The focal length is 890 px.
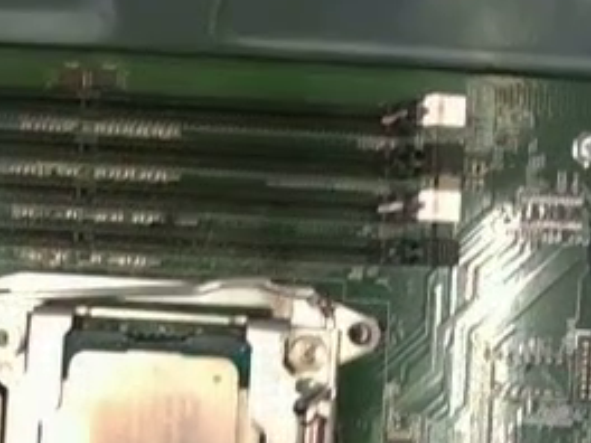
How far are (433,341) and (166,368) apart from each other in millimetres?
63

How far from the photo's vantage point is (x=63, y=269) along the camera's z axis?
201mm

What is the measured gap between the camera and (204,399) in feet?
0.64

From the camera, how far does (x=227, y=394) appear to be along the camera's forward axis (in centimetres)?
19.7

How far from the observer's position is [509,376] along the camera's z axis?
0.22 m

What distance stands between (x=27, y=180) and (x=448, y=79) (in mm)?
101

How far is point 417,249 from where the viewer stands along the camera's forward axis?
0.20 m

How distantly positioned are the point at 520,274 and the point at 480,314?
0.044ft

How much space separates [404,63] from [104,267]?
84 millimetres

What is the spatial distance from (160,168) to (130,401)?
5.4 centimetres

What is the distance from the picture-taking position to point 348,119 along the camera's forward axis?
0.696 ft

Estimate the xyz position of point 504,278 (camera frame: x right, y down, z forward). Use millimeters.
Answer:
(48, 14, 218)

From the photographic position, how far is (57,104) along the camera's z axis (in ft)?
0.67

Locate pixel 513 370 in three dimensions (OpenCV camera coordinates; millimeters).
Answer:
(50, 35, 216)

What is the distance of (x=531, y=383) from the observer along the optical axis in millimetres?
217

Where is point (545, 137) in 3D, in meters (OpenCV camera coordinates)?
(0.058, -0.019, 0.222)

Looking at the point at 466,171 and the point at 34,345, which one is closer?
the point at 34,345

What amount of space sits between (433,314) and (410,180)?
0.03m

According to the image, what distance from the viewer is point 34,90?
20.2 cm
